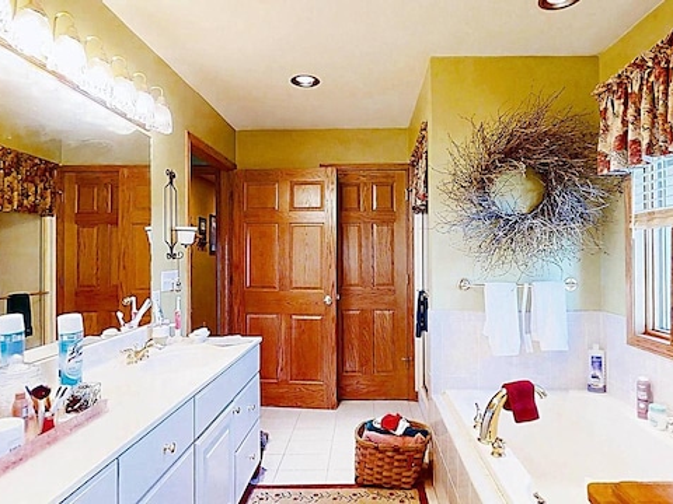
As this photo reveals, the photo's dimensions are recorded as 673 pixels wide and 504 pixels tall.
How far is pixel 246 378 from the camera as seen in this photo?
276 cm

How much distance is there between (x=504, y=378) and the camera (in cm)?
286

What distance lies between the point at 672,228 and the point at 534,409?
1.02 meters

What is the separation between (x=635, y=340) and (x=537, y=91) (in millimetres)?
1403

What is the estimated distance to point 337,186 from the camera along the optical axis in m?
4.52

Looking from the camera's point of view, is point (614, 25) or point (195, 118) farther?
point (195, 118)

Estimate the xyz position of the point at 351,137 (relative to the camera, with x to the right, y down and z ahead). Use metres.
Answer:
(0.13, -0.98, 4.57)

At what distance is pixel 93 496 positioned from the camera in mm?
1241

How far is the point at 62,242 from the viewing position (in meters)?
2.07

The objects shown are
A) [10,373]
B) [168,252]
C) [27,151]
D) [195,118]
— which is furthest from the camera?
[195,118]

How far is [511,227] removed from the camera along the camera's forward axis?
2681 mm

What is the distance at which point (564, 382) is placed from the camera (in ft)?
9.35

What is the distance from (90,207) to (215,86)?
148 cm

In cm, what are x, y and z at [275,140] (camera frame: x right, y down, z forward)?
(-52, -96, 462)

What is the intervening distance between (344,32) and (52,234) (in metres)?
1.57

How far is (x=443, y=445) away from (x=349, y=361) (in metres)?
2.06

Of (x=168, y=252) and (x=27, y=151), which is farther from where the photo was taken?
(x=168, y=252)

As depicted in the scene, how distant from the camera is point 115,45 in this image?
2391 mm

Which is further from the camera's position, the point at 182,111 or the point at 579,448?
the point at 182,111

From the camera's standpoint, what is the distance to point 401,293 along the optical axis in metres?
4.53

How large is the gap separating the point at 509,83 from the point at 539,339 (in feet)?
4.58

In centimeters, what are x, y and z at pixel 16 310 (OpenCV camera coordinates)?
(-106, 19, 181)

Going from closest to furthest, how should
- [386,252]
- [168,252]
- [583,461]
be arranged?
[583,461]
[168,252]
[386,252]
